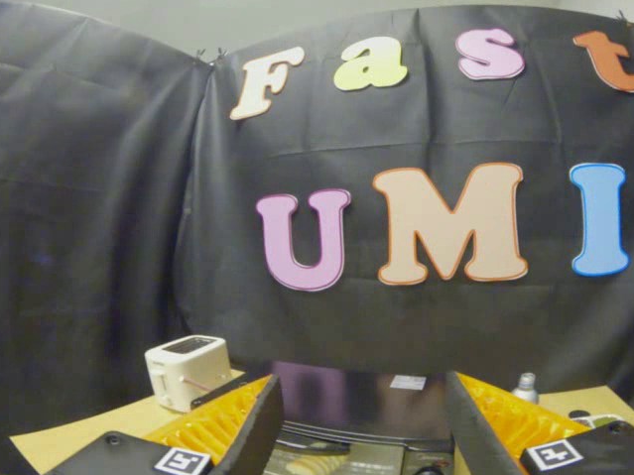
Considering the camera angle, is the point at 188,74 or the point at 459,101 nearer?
the point at 459,101

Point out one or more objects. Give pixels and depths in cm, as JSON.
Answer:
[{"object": "toaster oven", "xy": [358, 436], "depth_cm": 29.5}, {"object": "white pop-up toaster", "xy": [186, 370], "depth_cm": 63.0}]

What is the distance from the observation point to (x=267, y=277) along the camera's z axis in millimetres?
977

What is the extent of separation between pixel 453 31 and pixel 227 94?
0.83 metres

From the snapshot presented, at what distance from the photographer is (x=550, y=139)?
628 millimetres

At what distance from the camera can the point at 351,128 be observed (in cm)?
86.7

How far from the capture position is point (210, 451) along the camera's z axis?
7.9 cm

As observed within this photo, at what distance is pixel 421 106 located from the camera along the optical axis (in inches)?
30.66

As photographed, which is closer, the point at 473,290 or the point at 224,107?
the point at 473,290

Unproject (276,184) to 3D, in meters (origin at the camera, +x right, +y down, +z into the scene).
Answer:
(-0.125, -0.181, 0.967)

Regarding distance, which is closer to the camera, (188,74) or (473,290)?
(473,290)

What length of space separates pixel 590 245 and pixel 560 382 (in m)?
0.44

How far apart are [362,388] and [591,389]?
731 mm

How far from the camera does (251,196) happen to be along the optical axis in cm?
100.8

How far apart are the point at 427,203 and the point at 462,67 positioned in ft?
1.57

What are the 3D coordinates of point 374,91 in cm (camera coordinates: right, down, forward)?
(15.1, -48.8, 84.7)

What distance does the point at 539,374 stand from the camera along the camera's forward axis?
2.083ft

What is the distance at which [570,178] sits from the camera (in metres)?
0.61
